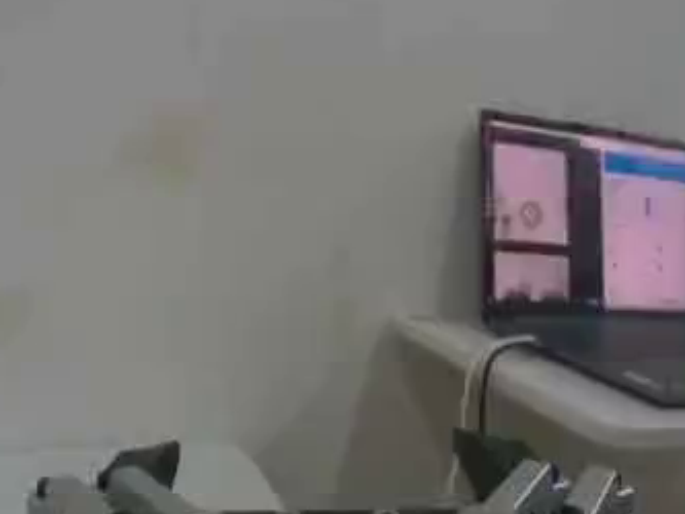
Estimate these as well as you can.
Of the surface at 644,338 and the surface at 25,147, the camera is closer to the surface at 25,147.
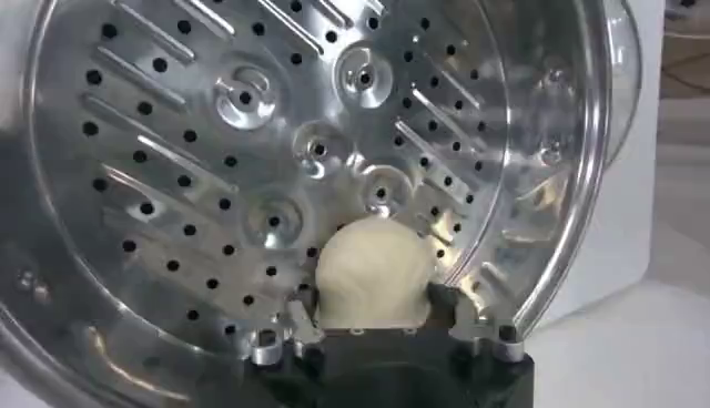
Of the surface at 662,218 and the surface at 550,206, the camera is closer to the surface at 550,206.
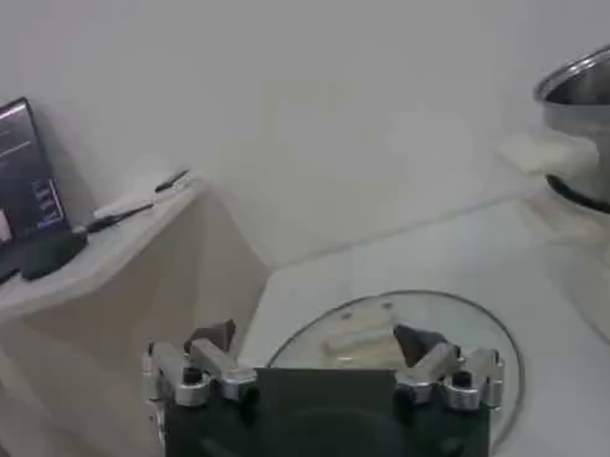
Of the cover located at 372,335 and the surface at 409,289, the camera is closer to the cover located at 372,335.
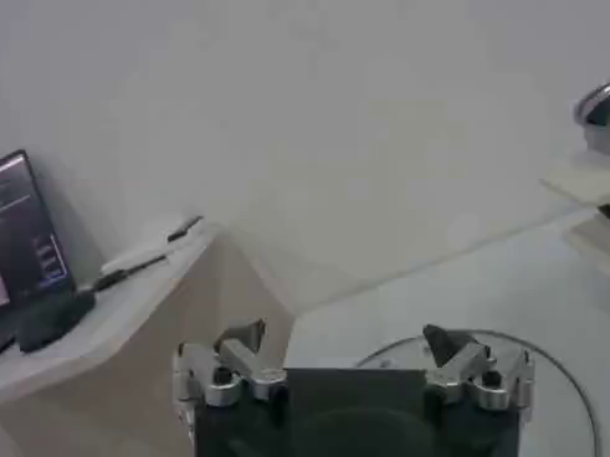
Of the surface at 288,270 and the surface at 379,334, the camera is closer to the surface at 379,334.
